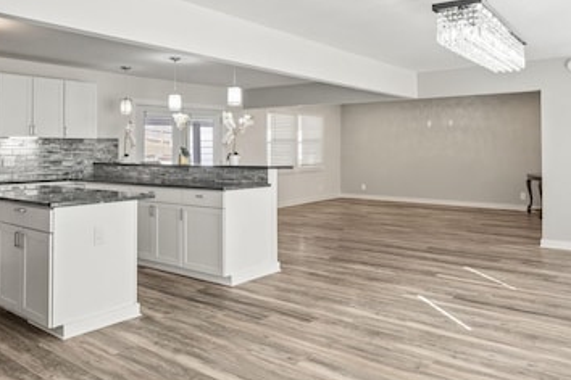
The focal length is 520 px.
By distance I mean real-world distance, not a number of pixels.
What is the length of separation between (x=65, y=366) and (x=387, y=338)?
194cm

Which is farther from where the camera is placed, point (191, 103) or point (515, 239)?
point (191, 103)

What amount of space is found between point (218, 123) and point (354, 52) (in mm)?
3881

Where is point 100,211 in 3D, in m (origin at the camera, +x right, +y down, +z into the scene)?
(-1.32, 0.14, 3.83)

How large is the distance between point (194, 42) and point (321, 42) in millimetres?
1766

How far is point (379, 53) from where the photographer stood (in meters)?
5.81

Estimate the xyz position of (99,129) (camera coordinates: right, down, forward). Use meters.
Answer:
(-2.56, -0.86, 7.24)

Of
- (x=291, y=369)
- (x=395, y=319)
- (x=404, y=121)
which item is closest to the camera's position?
(x=291, y=369)

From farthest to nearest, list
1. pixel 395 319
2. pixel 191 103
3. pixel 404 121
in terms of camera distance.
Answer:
pixel 404 121 > pixel 191 103 > pixel 395 319

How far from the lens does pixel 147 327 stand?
3754 millimetres

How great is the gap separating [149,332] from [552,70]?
5.23 meters

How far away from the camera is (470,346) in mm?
3245

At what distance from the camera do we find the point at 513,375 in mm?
2841

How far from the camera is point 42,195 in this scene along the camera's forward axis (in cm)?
415

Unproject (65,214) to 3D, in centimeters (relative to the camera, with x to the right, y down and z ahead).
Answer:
(-148, 15, 362)

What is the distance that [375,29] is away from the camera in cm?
463

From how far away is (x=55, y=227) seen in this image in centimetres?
358

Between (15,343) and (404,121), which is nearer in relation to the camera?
(15,343)

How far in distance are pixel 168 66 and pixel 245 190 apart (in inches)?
105

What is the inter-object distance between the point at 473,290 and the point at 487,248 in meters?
1.88

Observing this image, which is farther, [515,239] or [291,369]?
[515,239]

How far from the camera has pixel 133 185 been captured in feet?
18.3

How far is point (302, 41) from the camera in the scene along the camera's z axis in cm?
505
